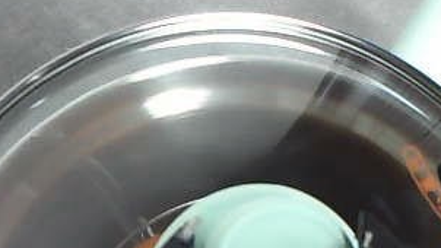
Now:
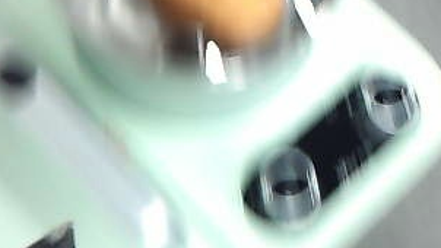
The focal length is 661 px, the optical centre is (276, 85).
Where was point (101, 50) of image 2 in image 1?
out of view
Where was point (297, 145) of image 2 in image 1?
out of view
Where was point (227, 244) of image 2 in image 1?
out of view
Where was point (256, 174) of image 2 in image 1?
out of view
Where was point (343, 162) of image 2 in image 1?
out of view
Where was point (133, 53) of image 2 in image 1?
out of view
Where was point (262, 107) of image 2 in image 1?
out of view
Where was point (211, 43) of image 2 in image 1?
out of view
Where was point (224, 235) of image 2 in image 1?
out of view
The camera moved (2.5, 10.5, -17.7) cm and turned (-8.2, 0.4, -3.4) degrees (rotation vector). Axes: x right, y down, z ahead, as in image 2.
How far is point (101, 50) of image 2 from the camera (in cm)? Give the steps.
Match in image 1: out of view, so can't triangulate
Depth ≈ 31.4 cm
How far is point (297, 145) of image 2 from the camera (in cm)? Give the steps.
Match in image 1: out of view, so can't triangulate
Depth ≈ 39.5 cm
